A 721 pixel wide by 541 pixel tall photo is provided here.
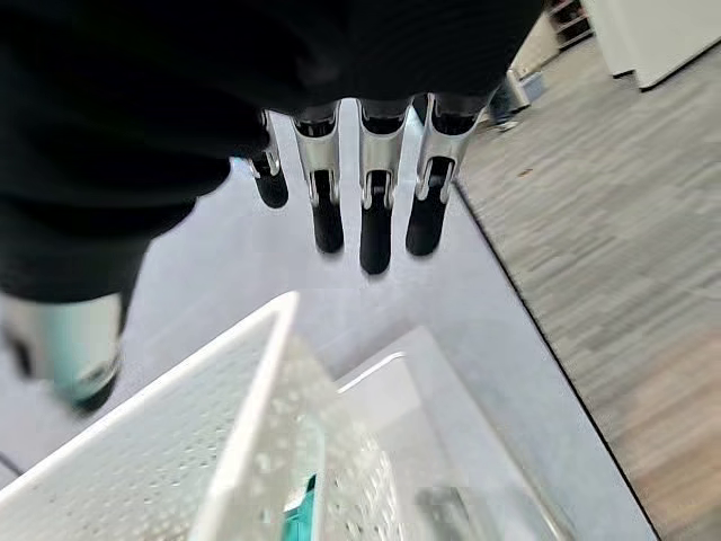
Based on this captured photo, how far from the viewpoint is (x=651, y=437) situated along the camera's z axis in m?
0.911

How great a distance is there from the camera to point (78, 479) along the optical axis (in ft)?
1.002

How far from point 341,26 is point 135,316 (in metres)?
0.464

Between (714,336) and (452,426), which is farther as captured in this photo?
(714,336)

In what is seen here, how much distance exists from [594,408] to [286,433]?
1.207 m

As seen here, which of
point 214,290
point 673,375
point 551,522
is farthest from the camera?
point 673,375

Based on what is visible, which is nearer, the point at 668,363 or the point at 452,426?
the point at 452,426

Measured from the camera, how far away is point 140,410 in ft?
0.937

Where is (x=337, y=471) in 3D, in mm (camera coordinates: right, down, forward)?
(-3, 106, 206)

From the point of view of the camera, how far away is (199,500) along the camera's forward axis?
30.9 cm

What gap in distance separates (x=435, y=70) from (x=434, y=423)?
0.268m

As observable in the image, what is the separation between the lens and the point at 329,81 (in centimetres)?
6.1

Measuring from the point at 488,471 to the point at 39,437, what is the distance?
0.564 metres

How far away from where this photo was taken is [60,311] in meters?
0.119

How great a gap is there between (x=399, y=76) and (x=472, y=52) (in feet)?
0.044

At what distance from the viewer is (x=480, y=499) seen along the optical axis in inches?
8.31

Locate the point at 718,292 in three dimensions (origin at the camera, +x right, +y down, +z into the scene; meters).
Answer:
(1.190, 0.015, 1.116)

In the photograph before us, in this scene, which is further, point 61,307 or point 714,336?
point 714,336

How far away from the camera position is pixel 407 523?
0.229 metres

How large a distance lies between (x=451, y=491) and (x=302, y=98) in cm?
24.4

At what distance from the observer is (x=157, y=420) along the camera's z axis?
28.9cm

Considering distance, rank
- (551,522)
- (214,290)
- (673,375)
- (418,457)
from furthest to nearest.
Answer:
(673,375), (214,290), (418,457), (551,522)

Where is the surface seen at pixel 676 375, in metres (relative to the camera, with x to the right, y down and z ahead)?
(0.938, 0.248, 0.997)
